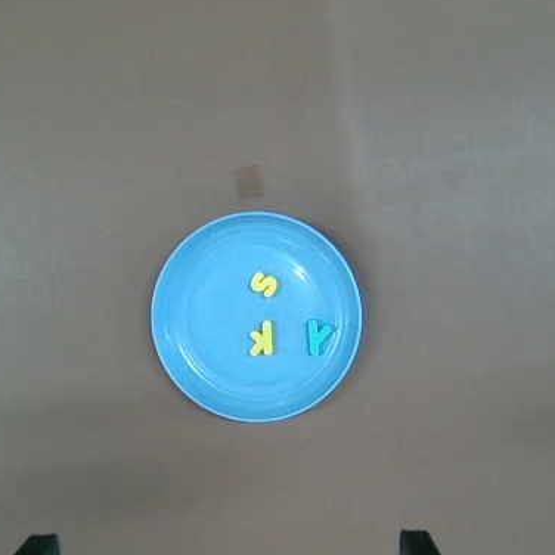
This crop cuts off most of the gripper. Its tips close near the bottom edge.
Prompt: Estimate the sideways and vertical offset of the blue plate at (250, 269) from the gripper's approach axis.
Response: 0.008 m left and 0.083 m up

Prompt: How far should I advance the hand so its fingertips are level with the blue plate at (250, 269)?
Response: 0.397 m

